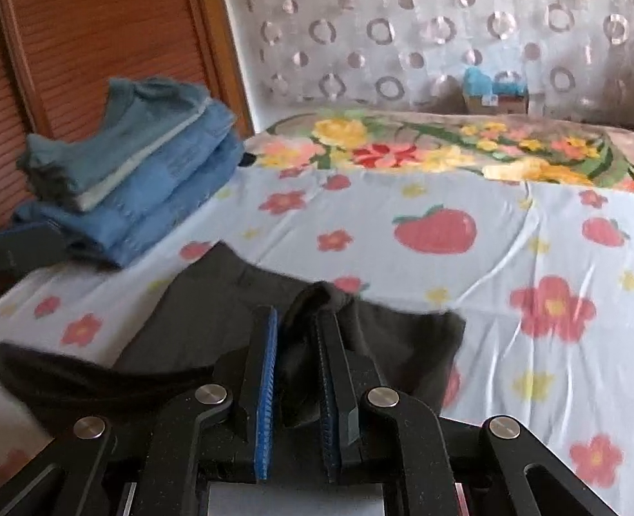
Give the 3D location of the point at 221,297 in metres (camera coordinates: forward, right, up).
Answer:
(0.308, -0.075, -0.032)

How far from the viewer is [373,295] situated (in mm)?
303

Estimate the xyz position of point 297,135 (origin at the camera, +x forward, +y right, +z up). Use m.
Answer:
(1.329, -0.064, 0.420)

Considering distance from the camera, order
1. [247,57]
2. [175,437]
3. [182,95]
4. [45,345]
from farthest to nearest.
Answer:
[247,57], [182,95], [45,345], [175,437]

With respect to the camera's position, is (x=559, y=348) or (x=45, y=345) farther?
(x=45, y=345)

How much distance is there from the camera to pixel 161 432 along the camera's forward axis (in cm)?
6.9

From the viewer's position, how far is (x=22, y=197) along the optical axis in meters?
0.755

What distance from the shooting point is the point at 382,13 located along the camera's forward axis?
1.726 metres

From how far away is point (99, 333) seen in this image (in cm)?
30.4

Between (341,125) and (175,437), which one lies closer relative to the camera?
(175,437)

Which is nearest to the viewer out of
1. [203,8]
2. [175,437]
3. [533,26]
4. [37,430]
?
[175,437]

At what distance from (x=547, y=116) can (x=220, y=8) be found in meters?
1.907

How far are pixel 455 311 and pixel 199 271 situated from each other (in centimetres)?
20.9

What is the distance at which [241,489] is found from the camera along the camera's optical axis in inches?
7.49

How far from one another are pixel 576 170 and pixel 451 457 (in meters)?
1.122

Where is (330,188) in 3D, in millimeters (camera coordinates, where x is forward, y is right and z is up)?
(455, 15, 80)

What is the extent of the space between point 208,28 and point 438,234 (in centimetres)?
124.2

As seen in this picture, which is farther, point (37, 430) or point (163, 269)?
point (163, 269)

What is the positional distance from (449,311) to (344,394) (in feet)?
0.619

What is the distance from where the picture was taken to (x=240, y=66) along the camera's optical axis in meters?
2.201

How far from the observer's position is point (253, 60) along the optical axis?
7.080 ft

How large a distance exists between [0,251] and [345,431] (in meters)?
0.149

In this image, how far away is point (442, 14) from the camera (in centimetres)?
162.0
